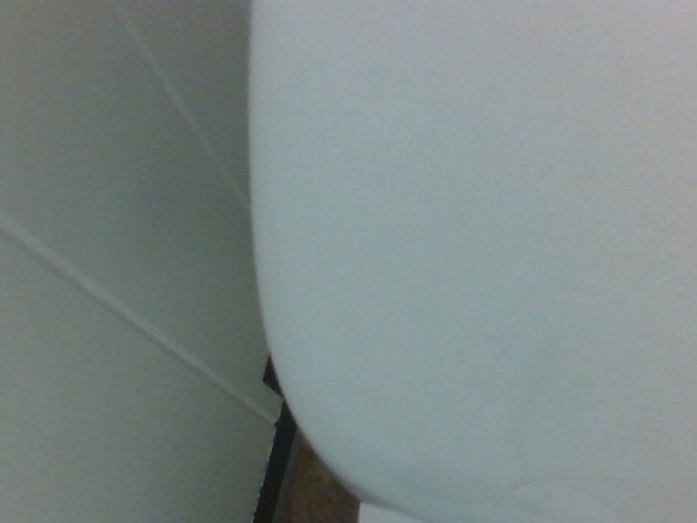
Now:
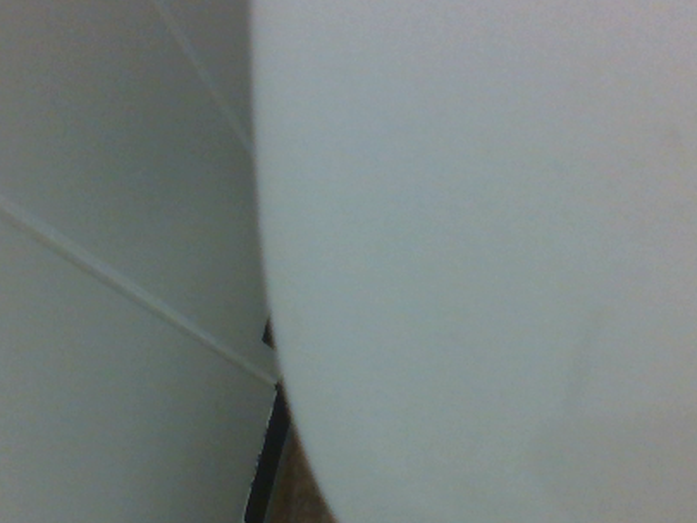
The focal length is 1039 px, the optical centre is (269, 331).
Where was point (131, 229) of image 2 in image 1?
[147, 280]
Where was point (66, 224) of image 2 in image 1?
[93, 276]
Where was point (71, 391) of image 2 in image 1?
[95, 419]
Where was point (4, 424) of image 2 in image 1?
[41, 444]
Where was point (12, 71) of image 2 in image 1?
[53, 151]
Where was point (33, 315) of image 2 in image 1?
[66, 352]
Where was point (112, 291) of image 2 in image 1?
[131, 333]
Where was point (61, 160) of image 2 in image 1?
[89, 222]
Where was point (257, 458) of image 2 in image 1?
[258, 490]
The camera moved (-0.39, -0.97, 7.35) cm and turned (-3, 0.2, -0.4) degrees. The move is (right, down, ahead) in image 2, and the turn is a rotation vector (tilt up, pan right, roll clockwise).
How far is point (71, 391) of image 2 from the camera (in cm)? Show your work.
Match in image 1: (95, 419)
Lens distortion: small
With the camera's turn undone = (95, 419) rotated by (3, -0.2, 0.4) degrees = (91, 363)
Parallax in y = 363 - 391 = -28 px
Pixels from centre = 363 - 331 = 32 px
Depth = (focal length · move down - pixels from centre · move ahead) / parallax = (1039 · (-0.97) - 32 · 7.35) / (-28) = (-1007.83 - 235.2) / (-28) = -1243.03 / (-28) = 44.4 cm
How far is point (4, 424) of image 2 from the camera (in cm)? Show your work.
Match in image 1: (41, 444)
Lens distortion: small
With the camera's turn undone = (41, 444) rotated by (3, -0.2, 0.4) degrees = (38, 388)
Parallax in y = 388 - 424 = -36 px
Pixels from centre = 388 - 331 = 57 px
Depth = (focal length · move down - pixels from centre · move ahead) / parallax = (1039 · (-0.97) - 57 · 7.35) / (-36) = (-1007.83 - 418.95) / (-36) = -1426.78 / (-36) = 39.6 cm
